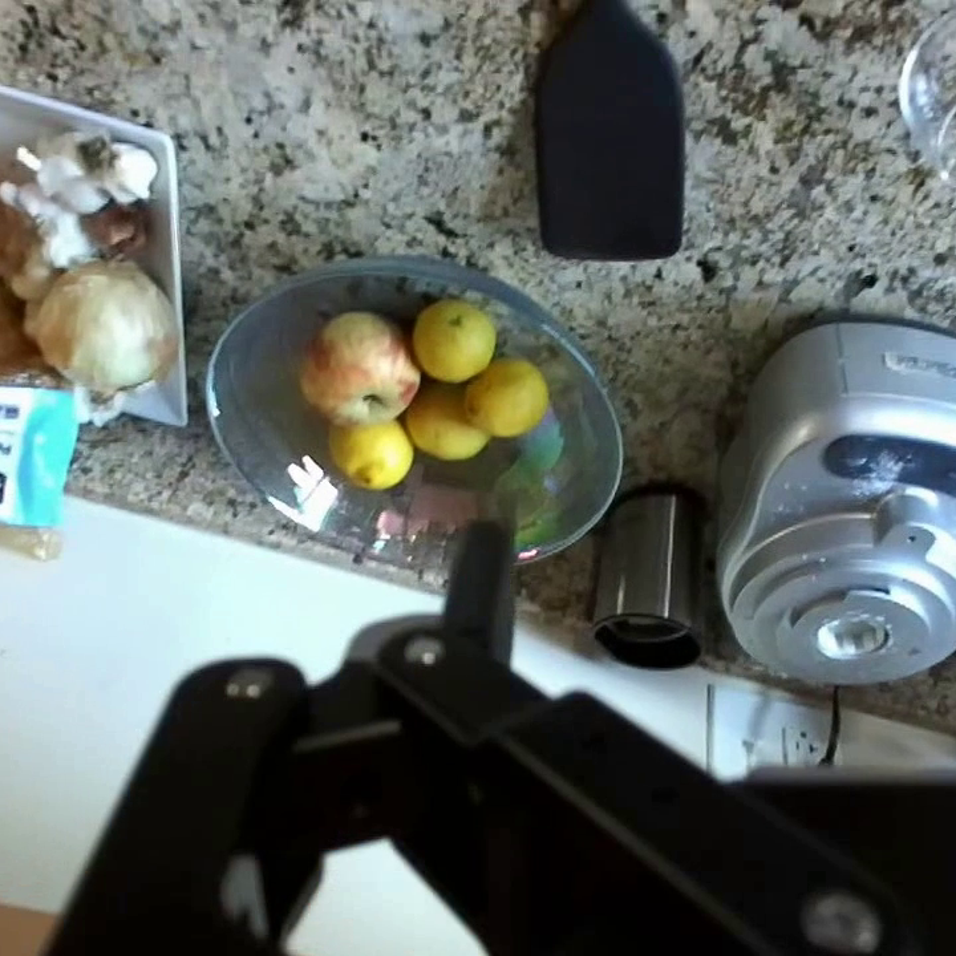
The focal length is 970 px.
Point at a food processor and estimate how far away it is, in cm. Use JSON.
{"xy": [887, 503], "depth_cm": 64.6}
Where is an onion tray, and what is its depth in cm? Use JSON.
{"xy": [167, 264], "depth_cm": 69.2}
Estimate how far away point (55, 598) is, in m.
0.72
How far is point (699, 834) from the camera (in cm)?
7.9
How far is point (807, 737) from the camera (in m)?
0.86
